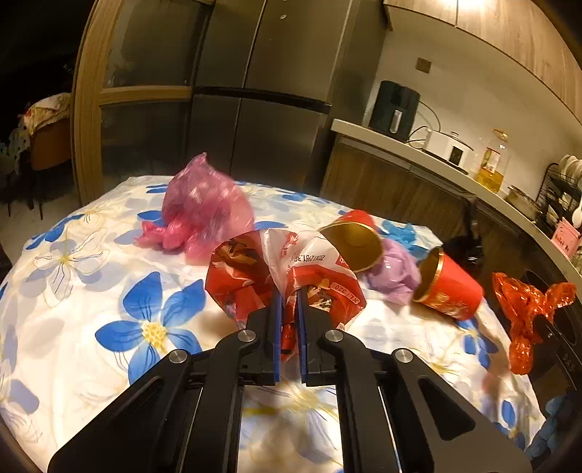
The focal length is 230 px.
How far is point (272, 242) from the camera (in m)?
0.12
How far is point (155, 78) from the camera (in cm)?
74.8
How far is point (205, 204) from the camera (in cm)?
19.8
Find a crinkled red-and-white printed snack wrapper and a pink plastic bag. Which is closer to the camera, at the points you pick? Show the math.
Crinkled red-and-white printed snack wrapper: at (255, 261), depth: about 12.1 cm
Pink plastic bag: at (204, 209), depth: about 19.8 cm
Compare the depths: 12.1 < 19.8
Answer: crinkled red-and-white printed snack wrapper
